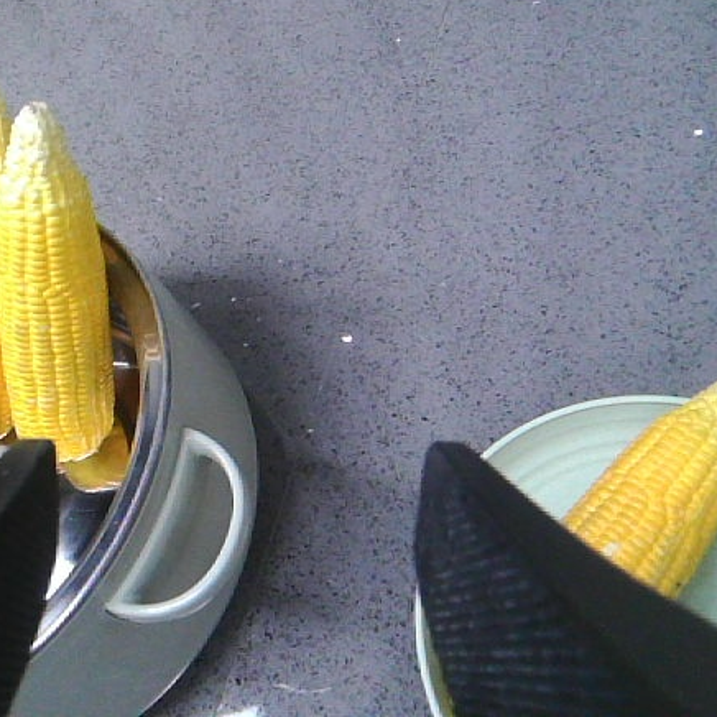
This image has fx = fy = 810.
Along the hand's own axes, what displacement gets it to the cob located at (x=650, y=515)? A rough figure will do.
right 6 in, down 5 in and forward 6 in

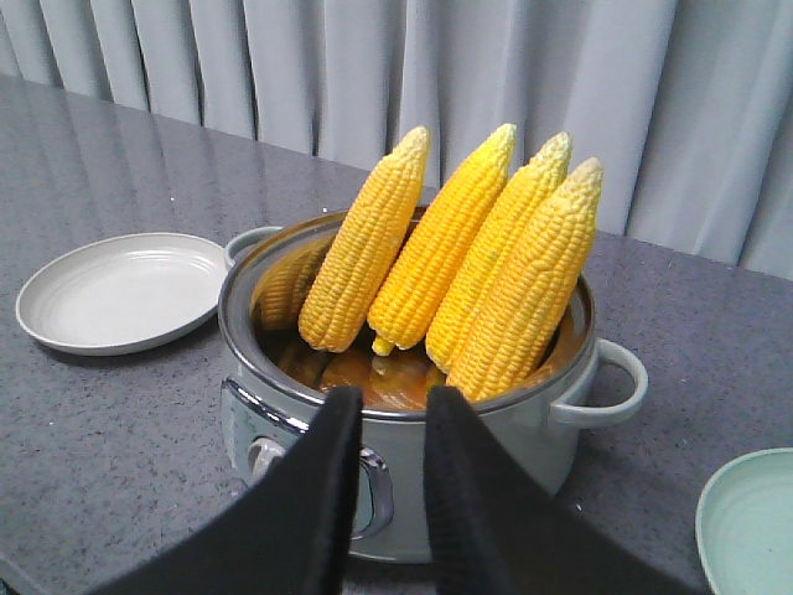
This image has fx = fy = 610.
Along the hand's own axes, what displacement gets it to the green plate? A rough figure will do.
right 9 in, down 8 in and forward 9 in

